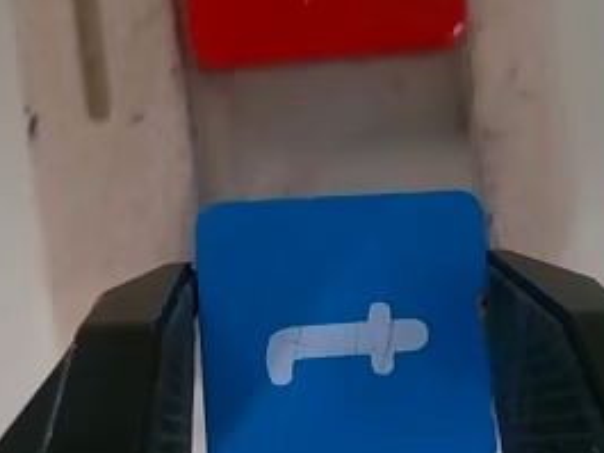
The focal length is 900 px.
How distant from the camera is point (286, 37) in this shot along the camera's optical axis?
10.5 centimetres

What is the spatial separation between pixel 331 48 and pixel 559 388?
1.95 inches

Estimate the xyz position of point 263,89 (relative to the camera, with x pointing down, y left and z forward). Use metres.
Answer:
(-0.017, 0.005, 0.109)

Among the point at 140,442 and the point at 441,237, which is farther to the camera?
the point at 441,237

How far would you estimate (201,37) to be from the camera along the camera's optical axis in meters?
0.105

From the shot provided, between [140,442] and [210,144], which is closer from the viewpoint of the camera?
[140,442]

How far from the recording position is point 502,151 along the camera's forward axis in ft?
0.361

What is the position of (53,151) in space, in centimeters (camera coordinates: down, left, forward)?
(-0.9, 3.0, 10.8)

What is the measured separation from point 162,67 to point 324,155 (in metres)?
0.022

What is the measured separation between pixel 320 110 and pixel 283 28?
0.011 m

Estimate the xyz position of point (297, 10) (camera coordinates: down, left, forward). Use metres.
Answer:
(-0.025, 0.001, 0.105)

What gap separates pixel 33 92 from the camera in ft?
0.353

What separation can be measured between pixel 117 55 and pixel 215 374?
4.0 centimetres

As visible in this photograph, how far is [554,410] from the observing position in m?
0.076

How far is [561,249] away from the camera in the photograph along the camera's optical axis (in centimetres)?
11.2

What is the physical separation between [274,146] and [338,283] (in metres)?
0.023

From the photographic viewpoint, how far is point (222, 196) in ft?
0.362

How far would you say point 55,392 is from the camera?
71mm

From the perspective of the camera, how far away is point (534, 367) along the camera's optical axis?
0.083 metres
